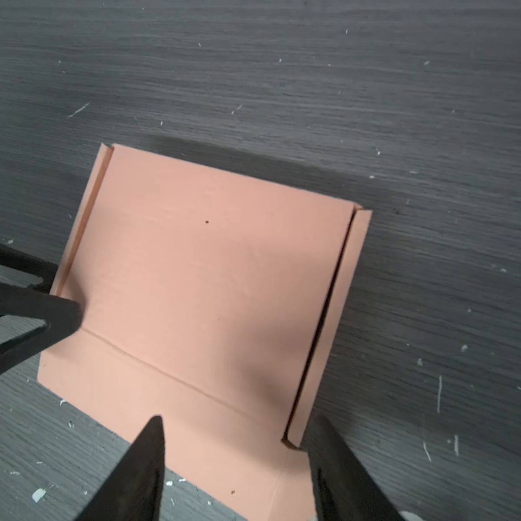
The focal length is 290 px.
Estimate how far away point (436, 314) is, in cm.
15.1
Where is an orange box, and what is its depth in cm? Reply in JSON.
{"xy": [209, 261], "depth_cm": 14.5}
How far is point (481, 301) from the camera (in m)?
0.146
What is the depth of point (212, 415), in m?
0.133
